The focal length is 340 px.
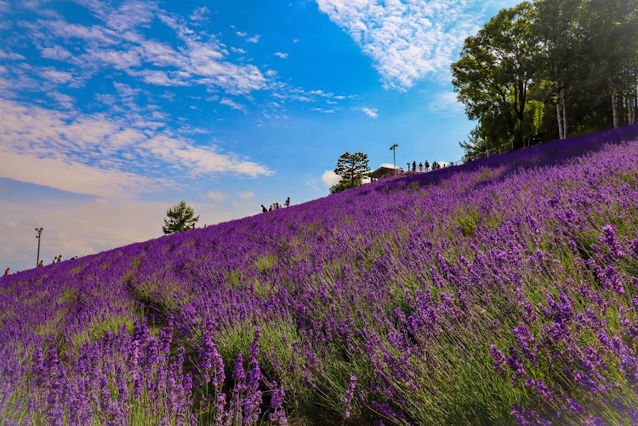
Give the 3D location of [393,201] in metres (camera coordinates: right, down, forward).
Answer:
(1.70, -0.26, 7.72)

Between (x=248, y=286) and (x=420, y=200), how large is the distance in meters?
3.87

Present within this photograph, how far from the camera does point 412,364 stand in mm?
1935

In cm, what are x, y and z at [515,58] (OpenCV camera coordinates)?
(1526, -1196, 2616)

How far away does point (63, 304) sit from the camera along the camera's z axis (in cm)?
536

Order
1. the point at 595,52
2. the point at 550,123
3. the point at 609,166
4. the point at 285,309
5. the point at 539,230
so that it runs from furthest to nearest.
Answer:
the point at 550,123 > the point at 595,52 > the point at 609,166 > the point at 285,309 > the point at 539,230

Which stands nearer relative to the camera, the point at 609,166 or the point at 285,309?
the point at 285,309

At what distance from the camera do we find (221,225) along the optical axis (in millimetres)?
12836

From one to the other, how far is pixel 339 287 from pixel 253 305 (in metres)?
0.95

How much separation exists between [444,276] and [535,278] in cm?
86

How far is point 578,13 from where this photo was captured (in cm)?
2161

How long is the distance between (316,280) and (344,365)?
1.51 meters

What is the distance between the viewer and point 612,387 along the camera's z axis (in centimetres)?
118

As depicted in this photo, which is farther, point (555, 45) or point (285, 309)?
point (555, 45)

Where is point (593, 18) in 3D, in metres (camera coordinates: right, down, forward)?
(17.34, -12.28, 21.33)

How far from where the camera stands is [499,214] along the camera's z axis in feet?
12.8

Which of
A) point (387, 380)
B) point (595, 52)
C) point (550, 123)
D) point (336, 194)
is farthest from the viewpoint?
point (550, 123)

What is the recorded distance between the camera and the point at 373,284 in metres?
3.15

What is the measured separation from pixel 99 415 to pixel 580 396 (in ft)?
7.73

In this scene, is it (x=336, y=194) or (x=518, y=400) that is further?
(x=336, y=194)

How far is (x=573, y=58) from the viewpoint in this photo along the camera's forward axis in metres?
22.2

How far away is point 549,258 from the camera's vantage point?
2.26m

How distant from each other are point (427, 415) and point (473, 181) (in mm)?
6959
